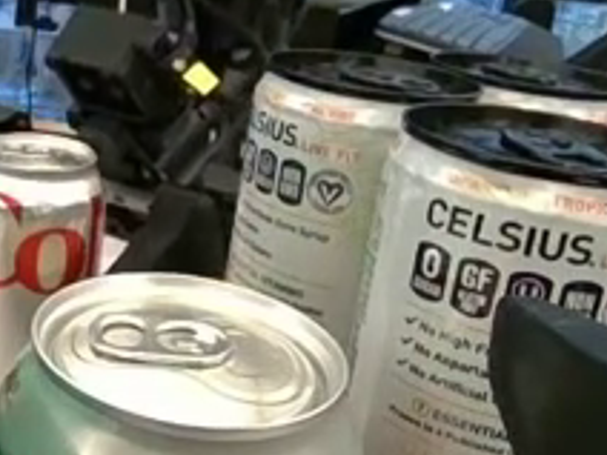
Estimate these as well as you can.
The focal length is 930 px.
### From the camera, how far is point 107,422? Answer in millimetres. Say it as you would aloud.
One hundred forty-five millimetres

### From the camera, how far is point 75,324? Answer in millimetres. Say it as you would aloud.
One hundred sixty-four millimetres

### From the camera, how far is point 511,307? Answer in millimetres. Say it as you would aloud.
One hundred eleven millimetres

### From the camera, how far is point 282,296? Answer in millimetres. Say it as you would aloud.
Two hundred fifty-five millimetres

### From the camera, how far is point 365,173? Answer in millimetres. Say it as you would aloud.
Two hundred thirty-three millimetres

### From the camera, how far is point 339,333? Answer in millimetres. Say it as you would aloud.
Two hundred fifty-two millimetres

